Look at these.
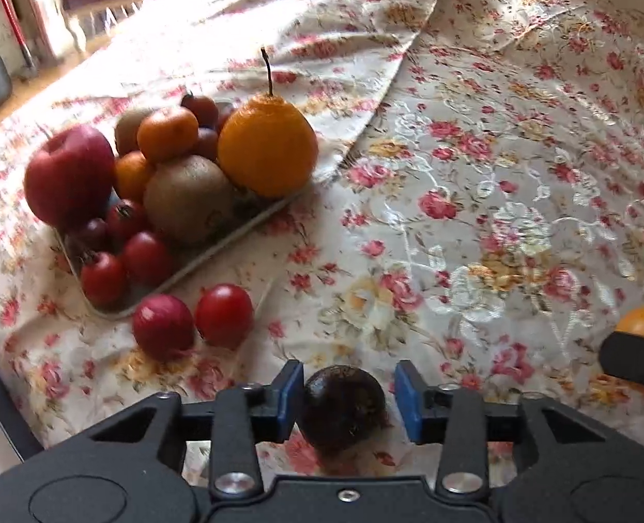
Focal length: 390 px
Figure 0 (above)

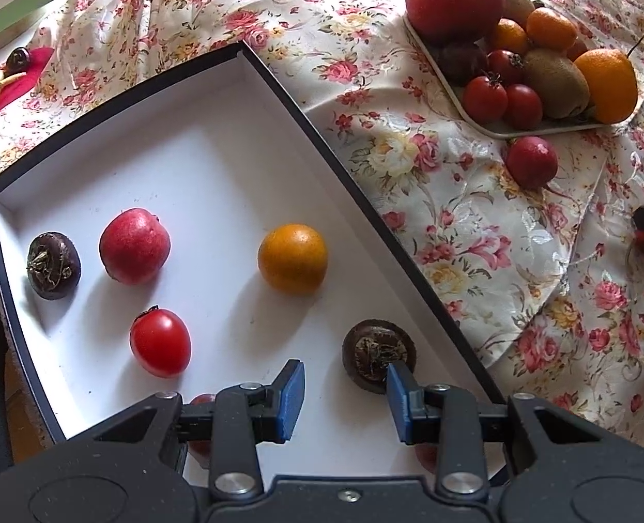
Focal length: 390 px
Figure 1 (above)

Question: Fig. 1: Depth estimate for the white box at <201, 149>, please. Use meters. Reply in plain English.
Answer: It's 0.246 metres away.

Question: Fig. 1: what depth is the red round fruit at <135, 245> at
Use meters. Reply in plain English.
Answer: That's 0.191 metres.

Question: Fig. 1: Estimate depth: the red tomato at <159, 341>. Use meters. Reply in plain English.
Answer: Close to 0.183 metres.

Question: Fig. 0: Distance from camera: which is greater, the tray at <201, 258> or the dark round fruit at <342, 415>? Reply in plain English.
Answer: The tray, I'd say.

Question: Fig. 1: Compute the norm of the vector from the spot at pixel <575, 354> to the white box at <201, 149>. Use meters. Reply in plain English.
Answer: Roughly 0.276 metres in a straight line.

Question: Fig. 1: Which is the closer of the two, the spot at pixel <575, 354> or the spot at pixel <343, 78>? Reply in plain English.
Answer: The spot at pixel <575, 354> is in front.

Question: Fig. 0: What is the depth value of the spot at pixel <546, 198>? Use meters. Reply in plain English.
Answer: 0.245 metres from the camera.

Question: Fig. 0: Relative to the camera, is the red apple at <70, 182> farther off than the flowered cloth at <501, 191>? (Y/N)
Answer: N.

